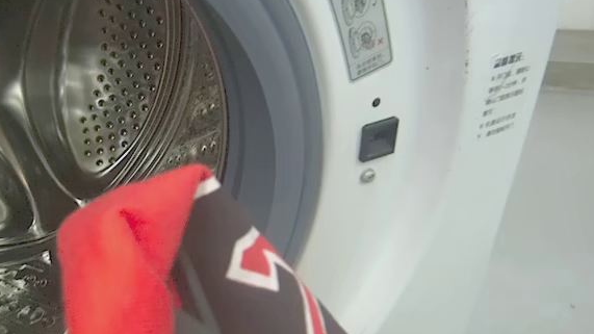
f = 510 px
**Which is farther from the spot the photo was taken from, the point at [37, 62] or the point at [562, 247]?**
The point at [562, 247].

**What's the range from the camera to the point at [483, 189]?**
34.5 centimeters.

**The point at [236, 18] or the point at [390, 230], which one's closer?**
The point at [236, 18].

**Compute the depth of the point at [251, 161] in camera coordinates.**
30.0 centimeters.

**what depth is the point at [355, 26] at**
26.3 centimeters.

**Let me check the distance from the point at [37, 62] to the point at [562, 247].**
89.2 centimeters.

